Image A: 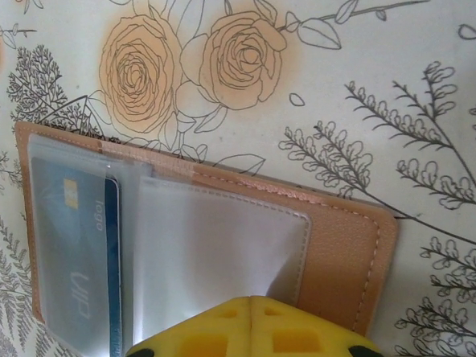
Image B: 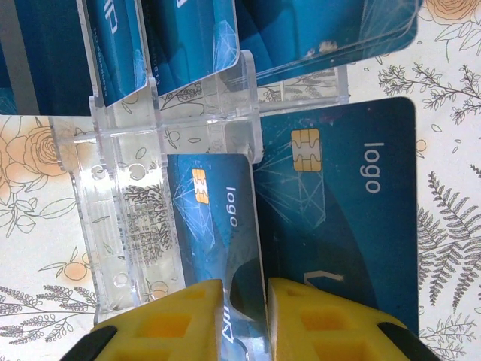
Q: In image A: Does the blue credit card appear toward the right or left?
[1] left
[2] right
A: 1
